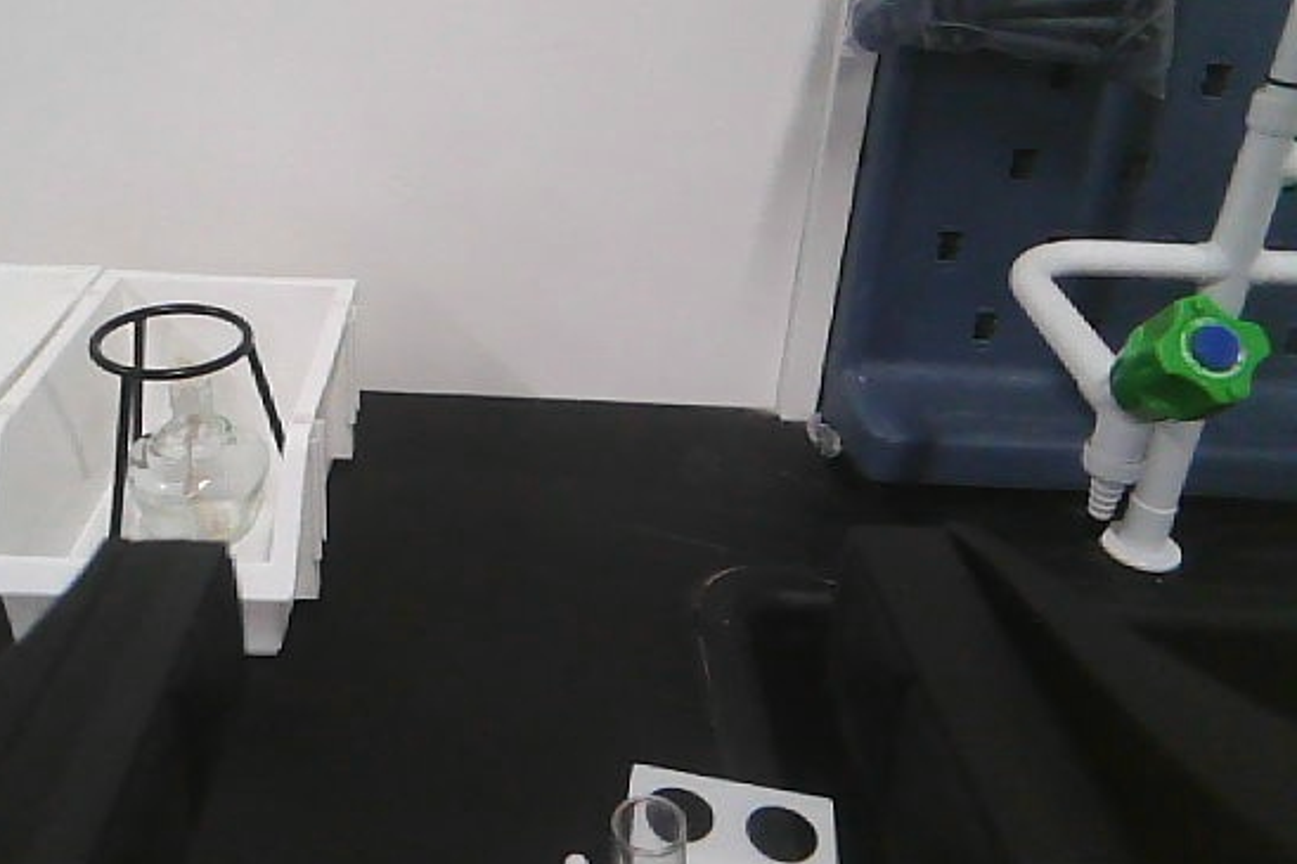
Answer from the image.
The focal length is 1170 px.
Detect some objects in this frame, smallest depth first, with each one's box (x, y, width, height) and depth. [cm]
green plastic knob: [1110, 296, 161, 125]; 42.4 cm
white pipe frame: [1011, 0, 286, 573]; 47.9 cm
black ring stand: [88, 303, 196, 234]; 56.6 cm
glass flask: [125, 379, 145, 165]; 62.1 cm

